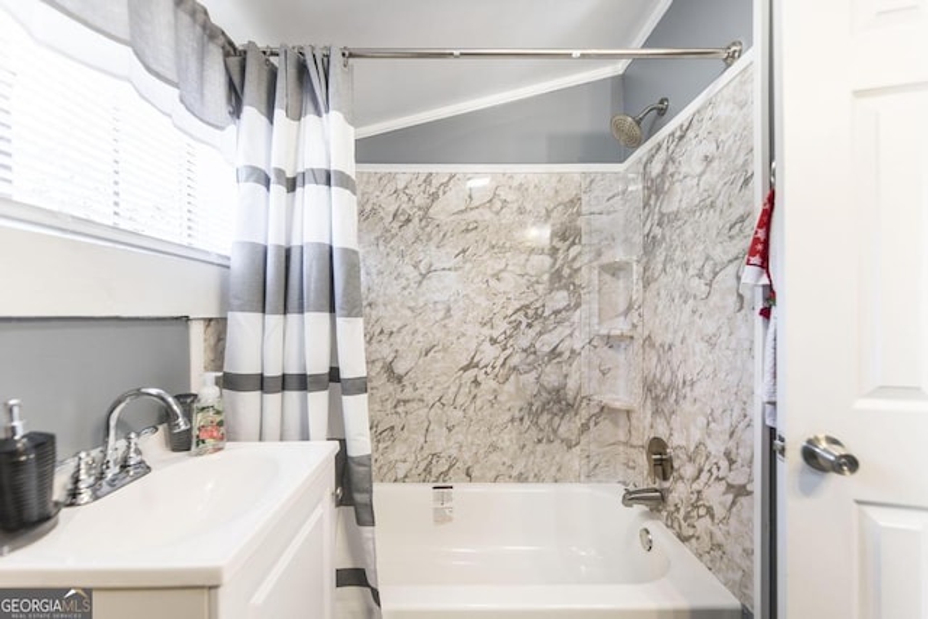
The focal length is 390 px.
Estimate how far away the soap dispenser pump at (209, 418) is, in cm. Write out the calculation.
Endpoints: (209, 371), (209, 453)
Physical size ~ 20.2 cm
Size in the image = 453 - 371 = 82 px
Depth = focal length * physical size / size in the image = 390 * 20.2 / 82 = 96.1 cm
